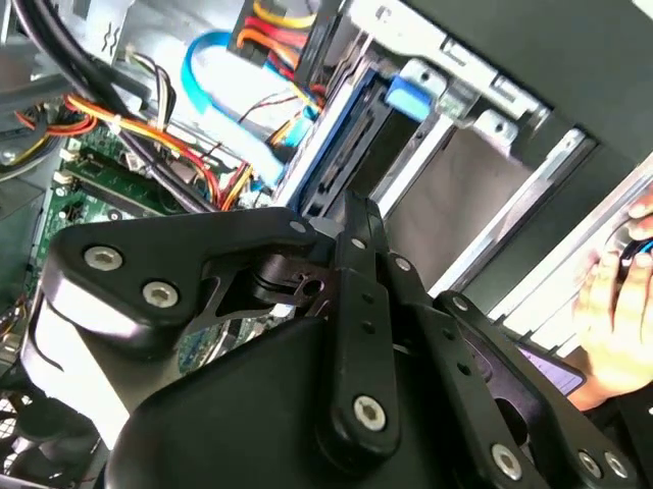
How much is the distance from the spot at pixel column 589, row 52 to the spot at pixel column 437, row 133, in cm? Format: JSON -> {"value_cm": 5.4}
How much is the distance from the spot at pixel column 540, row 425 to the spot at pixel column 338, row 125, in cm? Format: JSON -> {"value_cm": 12.6}
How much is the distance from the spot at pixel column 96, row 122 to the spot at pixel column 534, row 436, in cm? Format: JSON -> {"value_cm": 28.9}
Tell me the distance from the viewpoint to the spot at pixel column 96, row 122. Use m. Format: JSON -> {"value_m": 0.263}
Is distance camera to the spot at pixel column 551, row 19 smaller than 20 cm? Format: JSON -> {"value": true}
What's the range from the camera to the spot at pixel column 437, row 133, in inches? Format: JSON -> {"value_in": 6.3}
